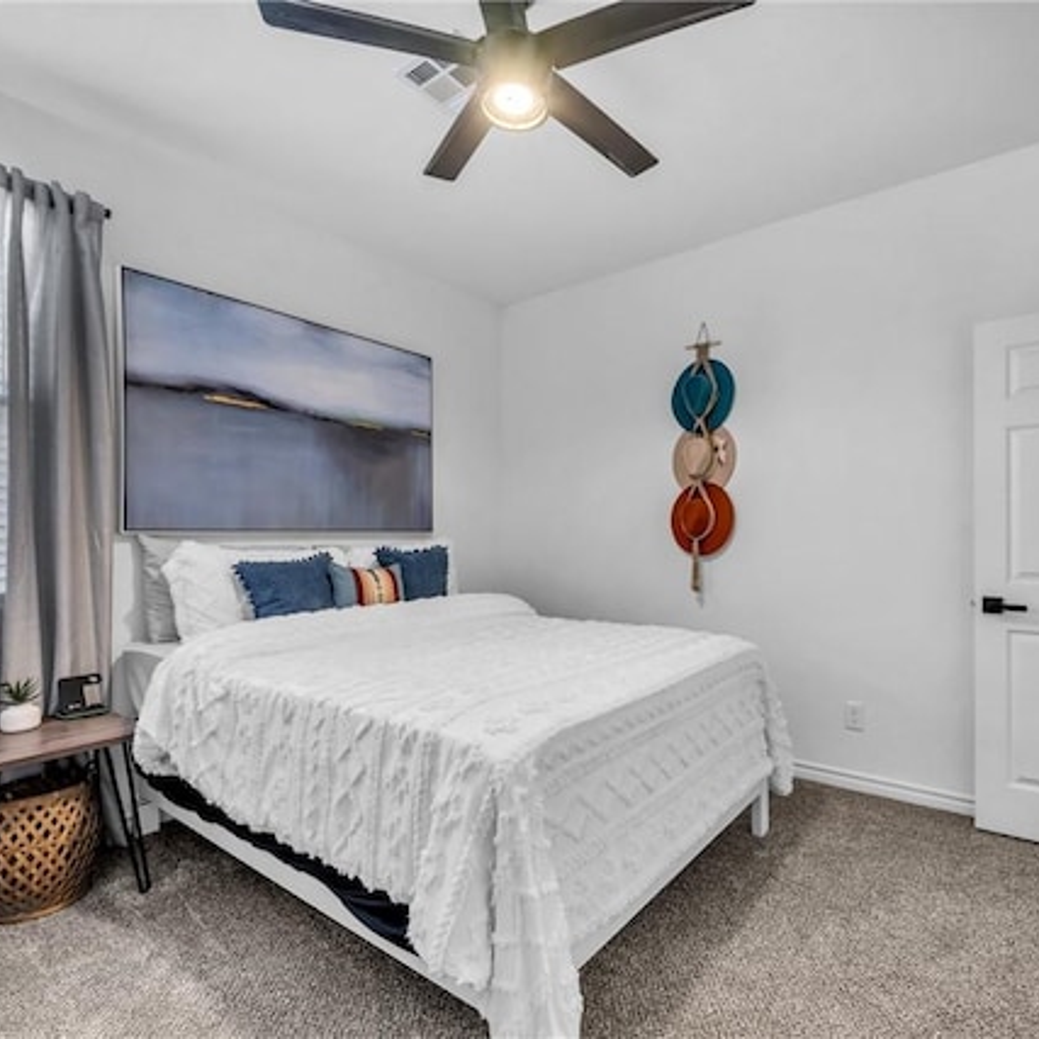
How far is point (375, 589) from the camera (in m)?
3.094
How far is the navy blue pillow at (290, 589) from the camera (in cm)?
272.5
